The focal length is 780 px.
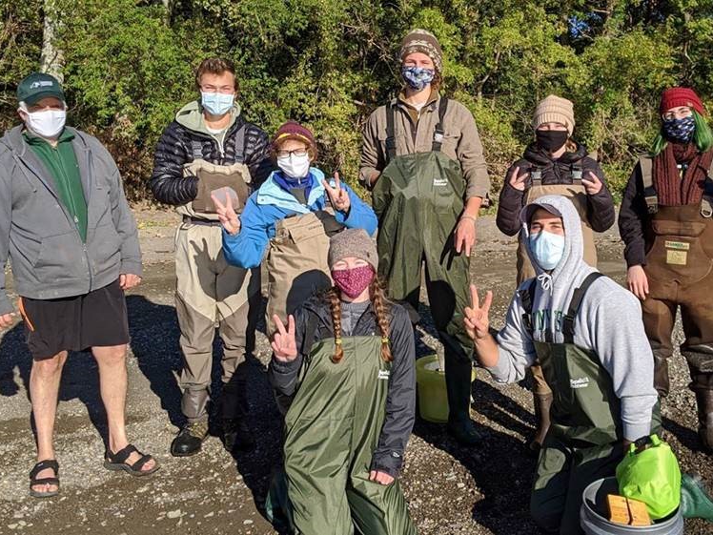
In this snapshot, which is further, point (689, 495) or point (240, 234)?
point (240, 234)

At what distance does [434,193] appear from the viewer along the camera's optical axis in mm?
4792

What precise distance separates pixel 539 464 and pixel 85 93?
43.1ft

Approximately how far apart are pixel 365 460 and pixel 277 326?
826 millimetres

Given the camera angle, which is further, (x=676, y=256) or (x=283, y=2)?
(x=283, y=2)

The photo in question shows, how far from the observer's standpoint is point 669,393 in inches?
228

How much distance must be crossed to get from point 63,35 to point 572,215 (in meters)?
13.9

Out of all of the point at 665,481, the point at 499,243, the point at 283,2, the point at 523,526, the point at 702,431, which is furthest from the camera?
the point at 283,2

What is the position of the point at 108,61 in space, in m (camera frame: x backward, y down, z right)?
(-14.80, -3.88, -4.68)

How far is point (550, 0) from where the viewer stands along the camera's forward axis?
16.3 meters

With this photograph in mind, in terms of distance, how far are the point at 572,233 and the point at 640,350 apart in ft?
2.07

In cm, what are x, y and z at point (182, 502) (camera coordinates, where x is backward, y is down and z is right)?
(-446, 134, -99)

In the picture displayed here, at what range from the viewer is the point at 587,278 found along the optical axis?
3.82 meters

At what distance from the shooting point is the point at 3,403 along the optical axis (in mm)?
5981

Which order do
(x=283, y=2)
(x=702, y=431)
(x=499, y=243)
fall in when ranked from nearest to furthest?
(x=702, y=431), (x=499, y=243), (x=283, y=2)

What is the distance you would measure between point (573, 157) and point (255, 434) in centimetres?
276

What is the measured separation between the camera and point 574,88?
16424 millimetres

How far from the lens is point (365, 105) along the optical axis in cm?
1647

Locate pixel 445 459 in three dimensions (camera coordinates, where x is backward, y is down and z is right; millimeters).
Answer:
(-4873, 1192, 555)

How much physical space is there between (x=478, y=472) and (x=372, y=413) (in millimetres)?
1104

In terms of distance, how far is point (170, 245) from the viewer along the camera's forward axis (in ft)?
39.3

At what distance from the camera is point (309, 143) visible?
4.58 meters

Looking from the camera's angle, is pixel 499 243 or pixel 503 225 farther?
pixel 499 243
